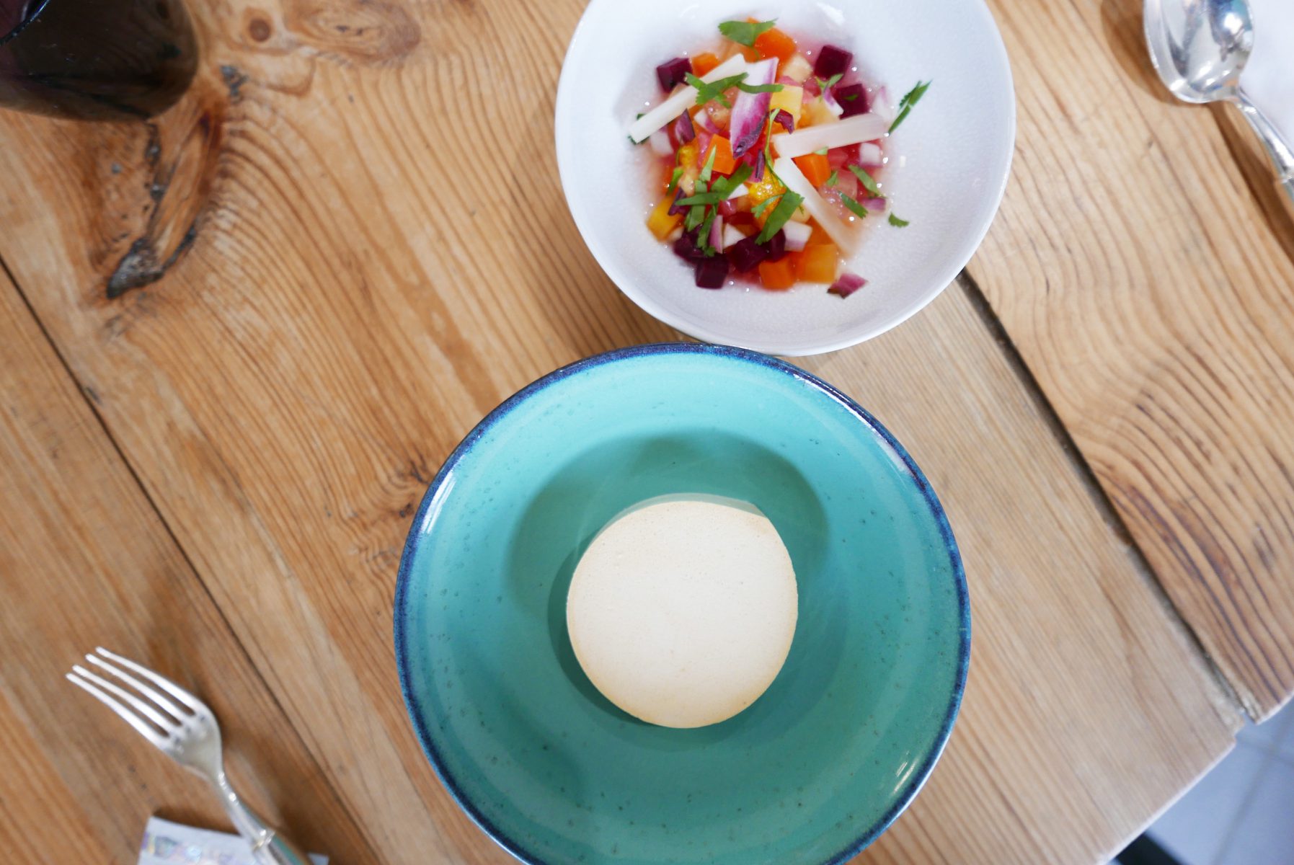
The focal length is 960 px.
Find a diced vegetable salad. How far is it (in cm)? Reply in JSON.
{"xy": [769, 159], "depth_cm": 37.5}
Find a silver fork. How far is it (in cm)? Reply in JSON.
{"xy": [182, 741], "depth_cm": 36.8}
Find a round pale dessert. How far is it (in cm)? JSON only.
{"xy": [683, 609], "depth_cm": 35.5}
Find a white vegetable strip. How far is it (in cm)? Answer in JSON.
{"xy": [831, 135], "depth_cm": 37.7}
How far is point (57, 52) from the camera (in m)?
0.32
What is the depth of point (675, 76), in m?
0.39
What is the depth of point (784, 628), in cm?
35.3
